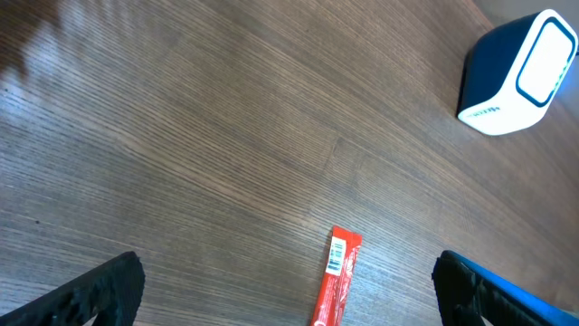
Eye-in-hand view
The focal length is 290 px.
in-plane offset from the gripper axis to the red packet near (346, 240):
5.5 centimetres to the right, then 11.9 centimetres down.
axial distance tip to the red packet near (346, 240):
15.2 centimetres.
